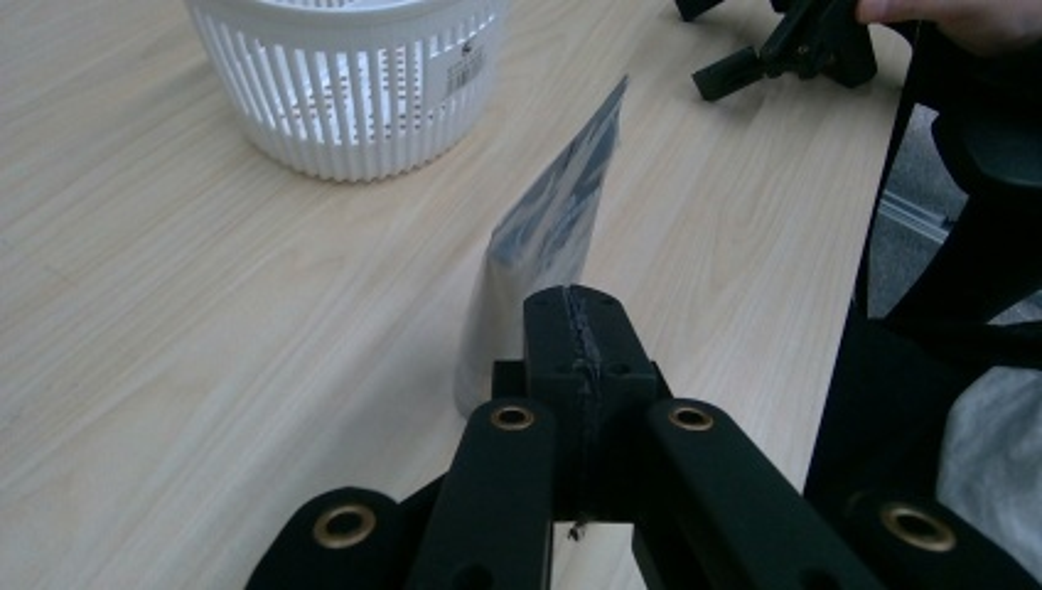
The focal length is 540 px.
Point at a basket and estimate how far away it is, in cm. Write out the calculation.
Position in the image: (357, 111)
Opposite edges: (227, 90), (487, 90)
Size in pixels = 487 - 227 = 260 px
Actual size ~ 12.7 cm
Distance from the camera = focal length * actual size / size in pixels = 540 * 12.7 / 260 = 26.4 cm
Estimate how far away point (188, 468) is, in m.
0.20
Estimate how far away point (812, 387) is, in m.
0.26
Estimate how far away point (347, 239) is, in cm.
26.6
